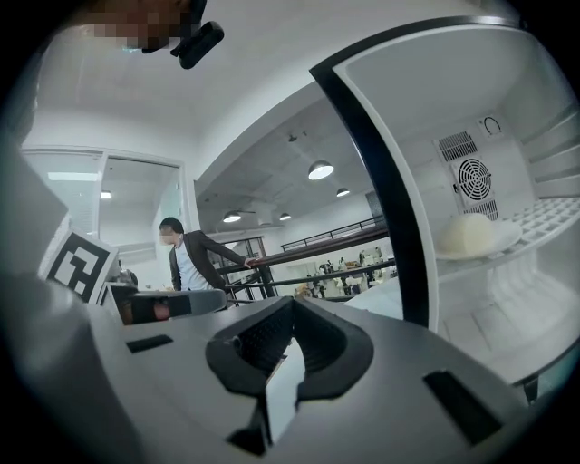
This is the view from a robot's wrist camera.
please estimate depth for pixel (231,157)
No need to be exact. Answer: 1.29 meters
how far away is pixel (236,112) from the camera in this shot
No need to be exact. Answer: 1.11 meters
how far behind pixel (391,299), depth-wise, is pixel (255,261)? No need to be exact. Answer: 0.73 meters
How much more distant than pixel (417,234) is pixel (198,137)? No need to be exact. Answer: 1.45 meters
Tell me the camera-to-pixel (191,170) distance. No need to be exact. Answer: 1.39 meters
